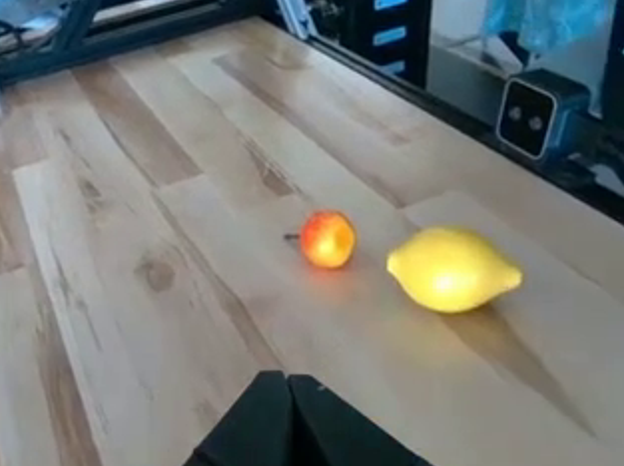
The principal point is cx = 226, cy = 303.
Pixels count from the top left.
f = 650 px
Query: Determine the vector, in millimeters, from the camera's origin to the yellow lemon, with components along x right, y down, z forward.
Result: (109, -17, 315)
